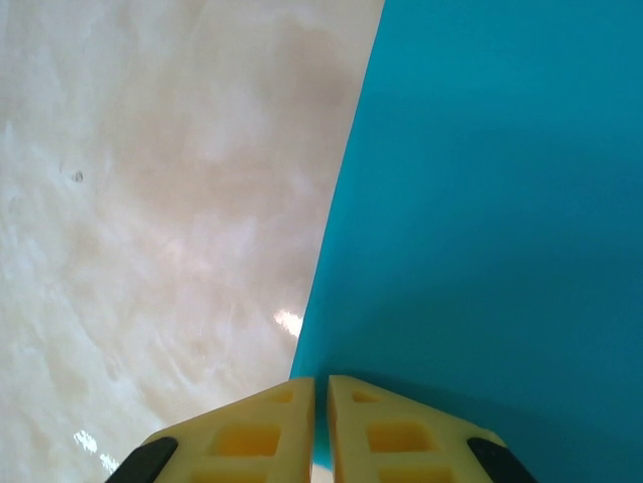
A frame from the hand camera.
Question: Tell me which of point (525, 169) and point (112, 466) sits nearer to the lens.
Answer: Point (525, 169).

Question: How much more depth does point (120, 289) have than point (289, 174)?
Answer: ~3.1 centimeters.

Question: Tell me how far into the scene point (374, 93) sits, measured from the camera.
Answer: ~8.3 centimeters.

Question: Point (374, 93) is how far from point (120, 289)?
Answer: ~9.9 centimeters.

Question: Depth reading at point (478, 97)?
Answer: ~7.5 centimeters.

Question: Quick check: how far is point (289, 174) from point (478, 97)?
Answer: ~4.4 centimeters.

